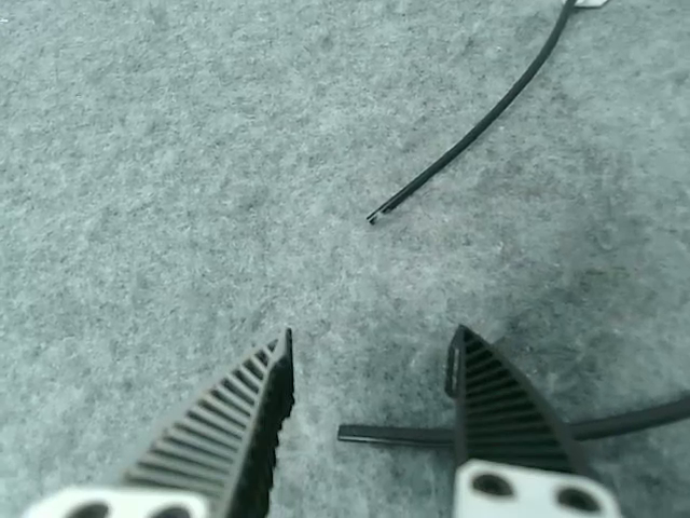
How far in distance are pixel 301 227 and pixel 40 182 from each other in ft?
0.47

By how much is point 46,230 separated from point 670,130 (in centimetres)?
26.6

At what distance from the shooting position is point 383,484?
154mm

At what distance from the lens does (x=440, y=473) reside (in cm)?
15.2

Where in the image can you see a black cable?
[394, 434]

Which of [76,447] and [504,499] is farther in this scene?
[76,447]

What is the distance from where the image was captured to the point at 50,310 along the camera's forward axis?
210 mm

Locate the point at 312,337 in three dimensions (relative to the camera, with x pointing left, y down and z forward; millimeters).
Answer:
(11, 28, 179)

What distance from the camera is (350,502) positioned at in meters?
0.15

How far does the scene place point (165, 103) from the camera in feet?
0.80

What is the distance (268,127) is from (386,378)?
0.13m

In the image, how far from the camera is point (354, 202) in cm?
19.7

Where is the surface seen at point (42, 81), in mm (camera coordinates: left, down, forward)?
(170, -101, 275)

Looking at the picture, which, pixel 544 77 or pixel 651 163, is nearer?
pixel 651 163

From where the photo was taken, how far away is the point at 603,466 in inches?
5.63

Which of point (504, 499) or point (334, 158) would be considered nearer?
point (504, 499)

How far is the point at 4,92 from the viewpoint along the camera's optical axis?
0.28 metres

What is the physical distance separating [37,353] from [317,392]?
123mm
